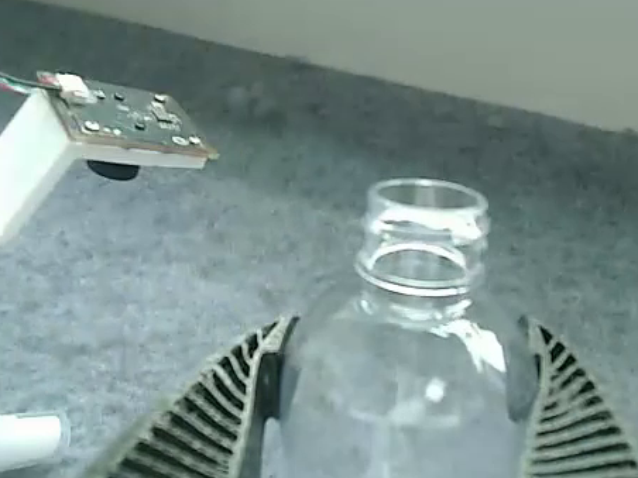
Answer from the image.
Q1. camera distance: the spot at pixel (496, 433) less than the spot at pixel (23, 426)?
1: No
2: Yes
A1. 2: Yes

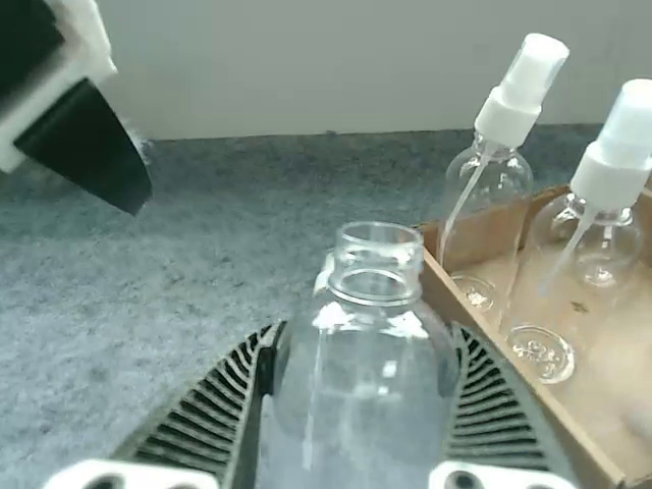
Q2. camera distance: the spot at pixel (268, 153) less than the spot at pixel (62, 73)?
1: No
2: Yes
A2. 1: No

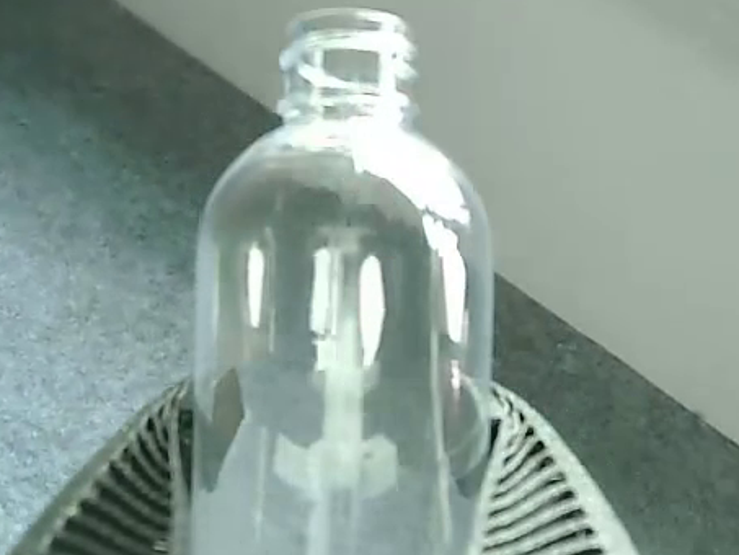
Q3. camera distance: the spot at pixel (124, 88) less than the spot at pixel (658, 56)?
1: No
2: Yes
A3. 1: No

